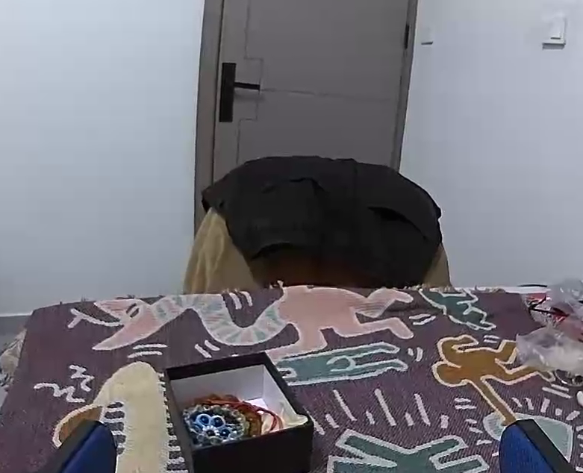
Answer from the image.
Of the two, the spot at (1, 17) and the spot at (347, 243), the one nearest the camera is the spot at (347, 243).
Measured from the camera, the spot at (514, 238) is 4 ft away.
The camera is separated from the spot at (4, 230) by 5 ft.
Looking through the camera, the spot at (155, 274) is about 6 ft away.
As far as I can tell, the spot at (428, 113) is 6 ft from the camera.
